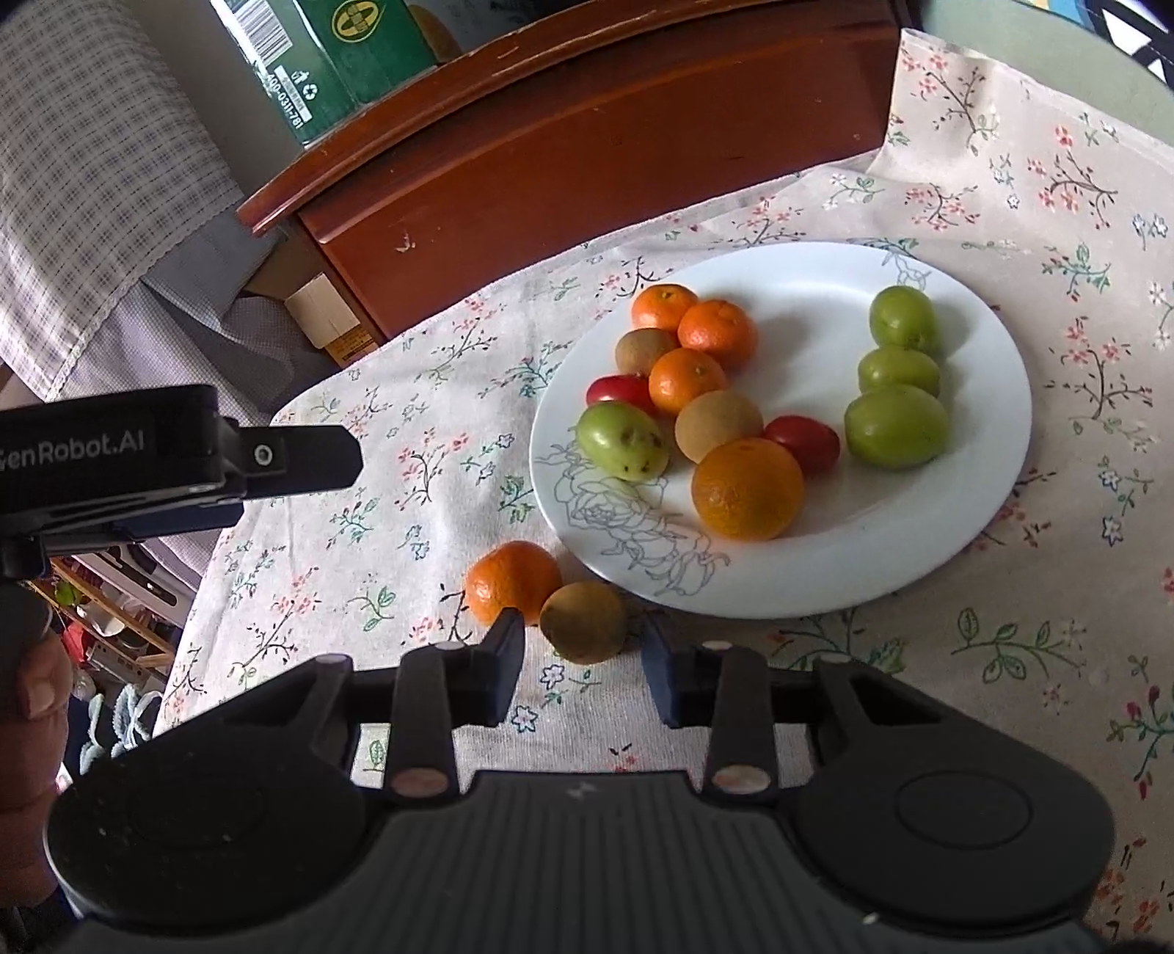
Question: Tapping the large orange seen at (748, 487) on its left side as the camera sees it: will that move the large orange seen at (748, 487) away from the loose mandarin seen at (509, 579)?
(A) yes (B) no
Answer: A

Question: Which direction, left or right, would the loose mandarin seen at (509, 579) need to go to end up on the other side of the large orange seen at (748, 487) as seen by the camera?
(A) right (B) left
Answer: A

